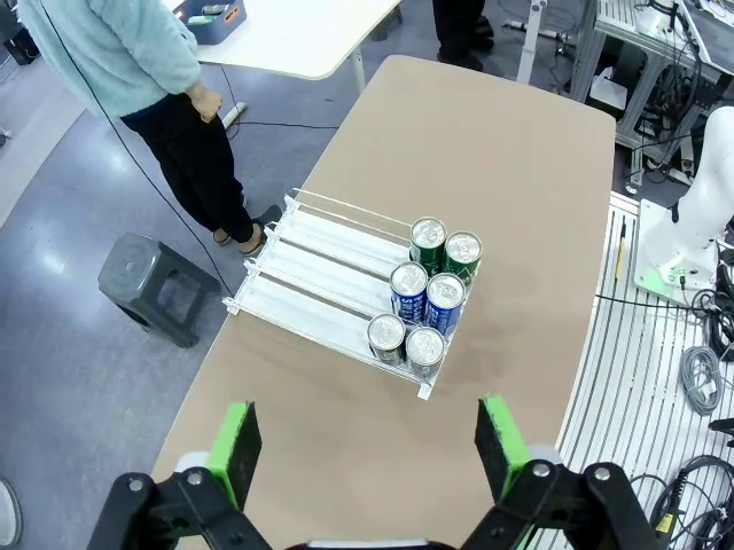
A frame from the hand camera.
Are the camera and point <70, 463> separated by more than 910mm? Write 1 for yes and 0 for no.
1
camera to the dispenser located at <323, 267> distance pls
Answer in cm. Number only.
72.3
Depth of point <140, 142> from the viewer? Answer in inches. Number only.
87.1
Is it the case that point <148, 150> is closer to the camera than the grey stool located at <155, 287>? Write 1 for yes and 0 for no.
0
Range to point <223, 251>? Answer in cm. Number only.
183.6
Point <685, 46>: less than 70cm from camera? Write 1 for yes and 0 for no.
0
